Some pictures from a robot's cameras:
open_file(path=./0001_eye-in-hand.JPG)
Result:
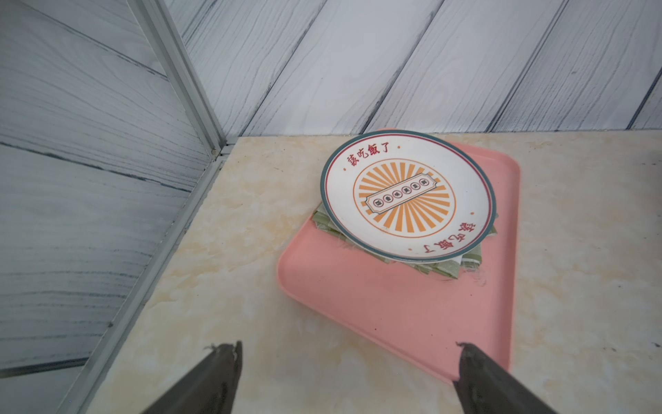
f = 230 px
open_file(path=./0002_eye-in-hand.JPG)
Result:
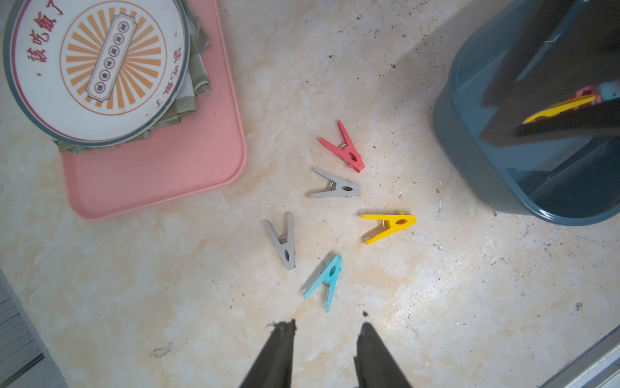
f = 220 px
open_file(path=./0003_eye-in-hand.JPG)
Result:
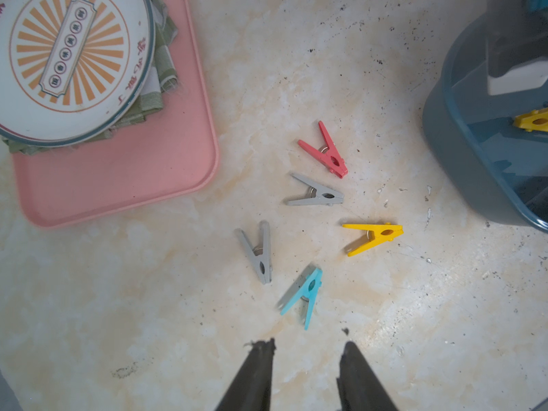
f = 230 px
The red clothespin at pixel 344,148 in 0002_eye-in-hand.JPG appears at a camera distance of 23.6 cm.
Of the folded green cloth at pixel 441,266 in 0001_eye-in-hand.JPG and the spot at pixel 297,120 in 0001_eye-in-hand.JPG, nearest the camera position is the folded green cloth at pixel 441,266 in 0001_eye-in-hand.JPG.
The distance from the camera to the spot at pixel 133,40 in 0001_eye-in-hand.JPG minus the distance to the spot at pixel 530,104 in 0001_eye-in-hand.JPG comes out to -7.7 cm.
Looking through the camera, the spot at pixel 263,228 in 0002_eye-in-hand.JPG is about 24.1 cm away.
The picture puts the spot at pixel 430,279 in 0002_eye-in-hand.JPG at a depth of 22.5 cm.
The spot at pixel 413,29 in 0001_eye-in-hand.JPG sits 31.8 cm from the camera.
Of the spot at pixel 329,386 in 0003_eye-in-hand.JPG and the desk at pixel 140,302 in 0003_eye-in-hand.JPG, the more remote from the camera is the desk at pixel 140,302 in 0003_eye-in-hand.JPG.
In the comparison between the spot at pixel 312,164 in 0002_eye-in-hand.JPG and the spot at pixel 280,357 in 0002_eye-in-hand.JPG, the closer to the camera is the spot at pixel 280,357 in 0002_eye-in-hand.JPG.
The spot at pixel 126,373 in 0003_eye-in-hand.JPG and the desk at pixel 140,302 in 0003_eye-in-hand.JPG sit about 7.0 cm from each other.
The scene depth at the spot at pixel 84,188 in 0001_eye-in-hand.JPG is 25.7 cm.
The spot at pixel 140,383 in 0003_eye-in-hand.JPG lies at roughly 24.6 cm from the camera.
